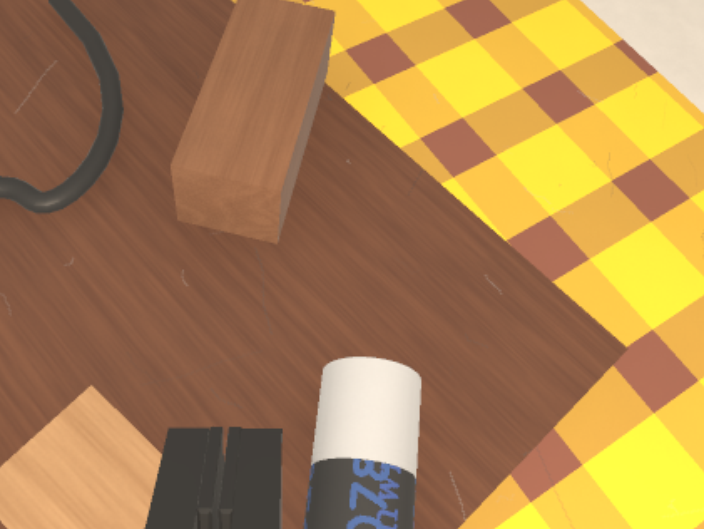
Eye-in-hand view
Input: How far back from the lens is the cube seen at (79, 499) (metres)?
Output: 0.165
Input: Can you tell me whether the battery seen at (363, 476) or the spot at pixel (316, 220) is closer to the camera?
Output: battery seen at (363, 476)
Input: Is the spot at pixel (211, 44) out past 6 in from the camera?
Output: yes
